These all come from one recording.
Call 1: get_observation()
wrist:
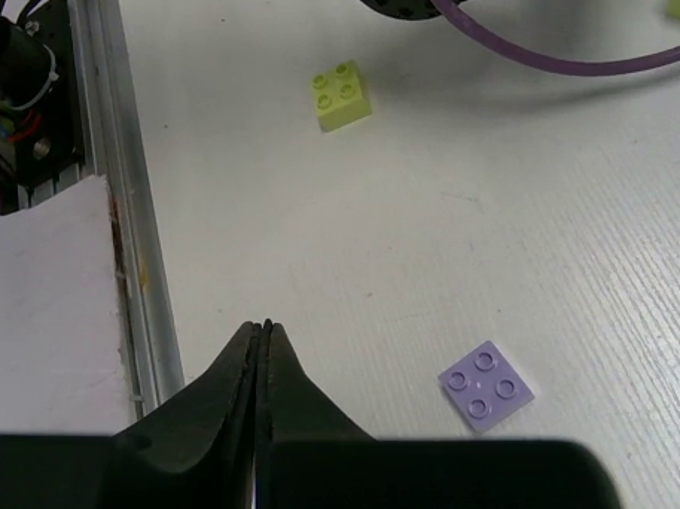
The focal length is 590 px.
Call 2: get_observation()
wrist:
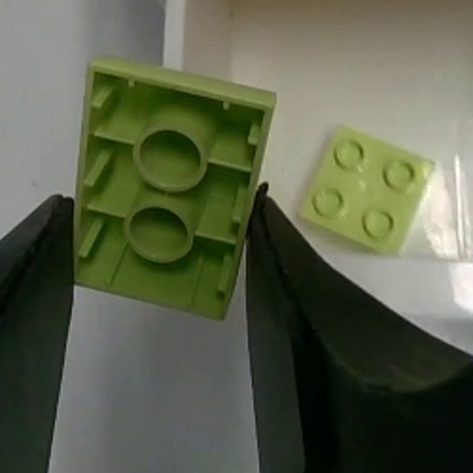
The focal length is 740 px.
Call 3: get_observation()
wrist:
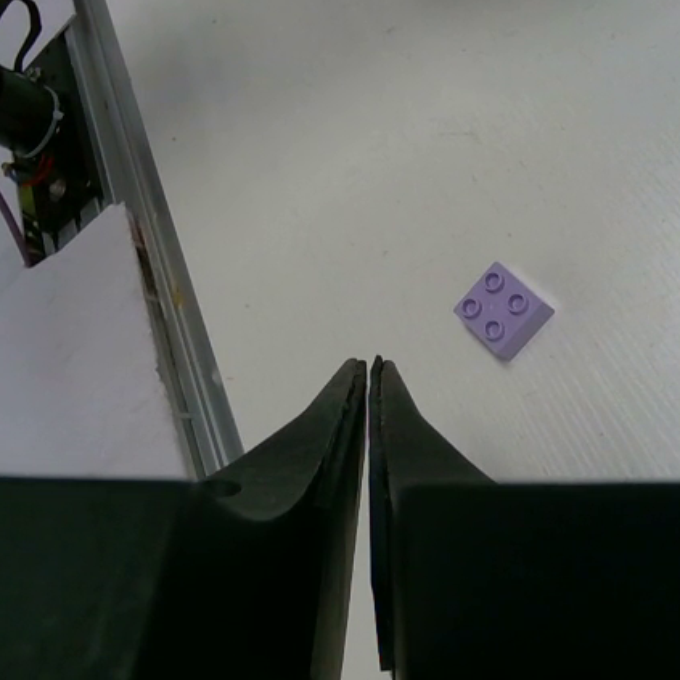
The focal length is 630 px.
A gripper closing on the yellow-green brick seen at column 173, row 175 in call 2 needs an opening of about 0.032 m.
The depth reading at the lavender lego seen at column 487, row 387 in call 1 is 0.275 m.
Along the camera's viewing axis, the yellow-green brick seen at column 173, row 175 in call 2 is 0.134 m out.
